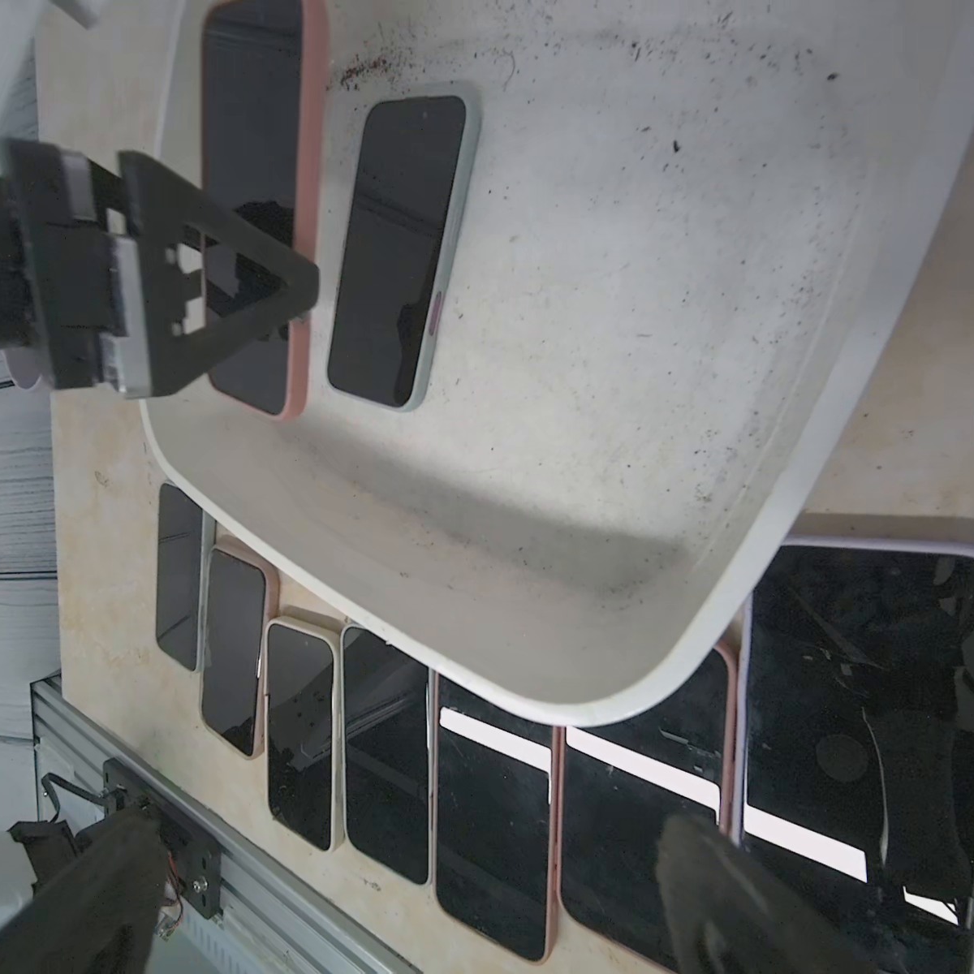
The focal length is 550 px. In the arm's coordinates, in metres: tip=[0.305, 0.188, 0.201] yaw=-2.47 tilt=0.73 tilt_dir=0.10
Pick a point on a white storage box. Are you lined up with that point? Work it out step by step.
White storage box: pixel (615, 699)
Going straight down, the gripper lands at: (662, 609)
Offset right in the picture ≈ 0.000 m
Offset up in the picture ≈ -0.016 m
Picture right, in the arm's axes = (cos(yaw), sin(yaw)) = (cos(-2.47), sin(-2.47)) = (-0.783, -0.622)
Picture up, in the arm's axes = (-sin(yaw), cos(yaw)) = (0.622, -0.783)
Move = offset right × picture right + offset up × picture up = 0.000 × (-0.783, -0.622) + (-0.016) × (0.622, -0.783) = (-0.010, 0.013) m
Goal = tip + move = (0.305, 0.188) + (-0.010, 0.013) = (0.295, 0.201) m
Length of the move = √((-0.010)² + 0.013²) = 0.016 m
Lined up (within 0.02 m)? 0.016 < 0.02, so yes
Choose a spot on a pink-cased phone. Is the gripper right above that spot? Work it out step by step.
Pink-cased phone: pixel (252, 126)
Going straight down, the gripper lands at: (662, 609)
Offset right in the picture ≈ -0.138 m
Offset up in the picture ≈ 0.181 m
Picture right, in the arm's axes = (cos(yaw), sin(yaw)) = (cos(-2.47), sin(-2.47)) = (-0.783, -0.622)
Picture up, in the arm's axes = (-sin(yaw), cos(yaw)) = (0.622, -0.783)
Move = offset right × picture right + offset up × picture up = -0.138 × (-0.783, -0.622) + 0.181 × (0.622, -0.783) = (0.221, -0.056) m
Goal = tip + move = (0.305, 0.188) + (0.221, -0.056) = (0.526, 0.132) m
Length of the move = √(0.221² + (-0.056)²) = 0.228 m
Lined up (within 0.02 m)? 0.228 ≥ 0.02, so no
